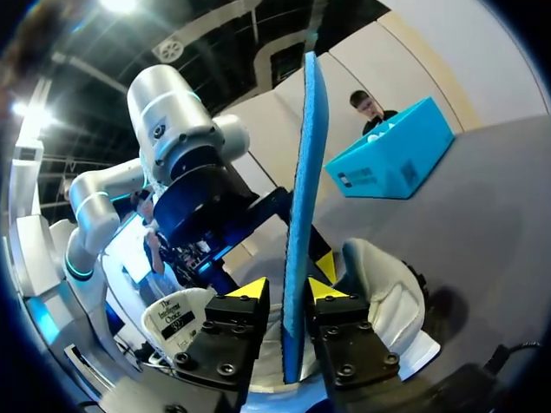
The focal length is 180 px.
<question>Can you tell how far the point at 390,83 is from the camera?
(A) 132.7 cm
(B) 67.9 cm
(C) 259.3 cm
(D) 506.7 cm</question>
<answer>A</answer>
<question>checking depth order, the point at 324,215 or the point at 169,199 nearer the camera?
(A) the point at 324,215
(B) the point at 169,199</question>
<answer>B</answer>
<question>How long would a straight line from the point at 324,215 to the point at 145,263 be?
(A) 124.6 cm
(B) 209.4 cm
(C) 351.9 cm</question>
<answer>B</answer>
<question>Is it the case that the point at 417,110 is closer to the camera than the point at 374,132?
(A) Yes
(B) No</question>
<answer>A</answer>
<question>What is the distance between the camera and the point at 145,263?
(A) 110.5 cm
(B) 167.1 cm
(C) 73.1 cm</question>
<answer>B</answer>
